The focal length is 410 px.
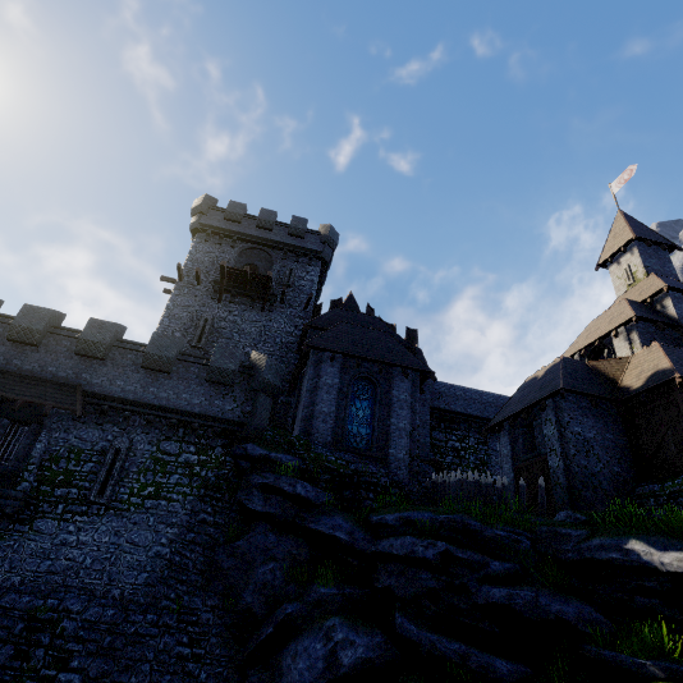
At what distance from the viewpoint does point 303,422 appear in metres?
19.8

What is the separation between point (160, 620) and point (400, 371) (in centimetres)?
1464

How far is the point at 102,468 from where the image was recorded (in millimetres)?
16868

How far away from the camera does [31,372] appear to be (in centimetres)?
1762

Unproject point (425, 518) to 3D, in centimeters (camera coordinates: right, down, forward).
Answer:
(293, 624, 1510)

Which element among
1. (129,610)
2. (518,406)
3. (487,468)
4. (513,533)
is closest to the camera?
(513,533)

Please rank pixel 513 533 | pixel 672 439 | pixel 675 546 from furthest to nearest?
pixel 672 439 → pixel 513 533 → pixel 675 546

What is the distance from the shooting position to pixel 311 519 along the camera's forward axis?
54.1 feet

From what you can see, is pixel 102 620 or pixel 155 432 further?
pixel 155 432

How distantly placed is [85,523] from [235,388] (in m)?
7.81

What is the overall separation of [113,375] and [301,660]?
1344cm

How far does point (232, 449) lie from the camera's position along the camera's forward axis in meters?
18.5

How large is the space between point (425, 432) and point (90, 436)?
62.8 feet

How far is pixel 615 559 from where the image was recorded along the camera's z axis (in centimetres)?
1173

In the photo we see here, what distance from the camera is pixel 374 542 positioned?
50.9ft

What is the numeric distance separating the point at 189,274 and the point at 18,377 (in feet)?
44.2

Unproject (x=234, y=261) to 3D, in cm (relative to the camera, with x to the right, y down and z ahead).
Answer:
(-803, -604, 2992)

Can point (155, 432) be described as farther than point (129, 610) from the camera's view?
Yes

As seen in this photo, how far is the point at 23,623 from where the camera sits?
1403cm

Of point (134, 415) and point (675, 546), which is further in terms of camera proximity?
point (134, 415)

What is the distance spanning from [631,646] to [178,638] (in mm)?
13806

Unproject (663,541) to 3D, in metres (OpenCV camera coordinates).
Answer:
(8.32, 5.15, 11.36)

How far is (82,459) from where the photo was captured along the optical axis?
1695 centimetres
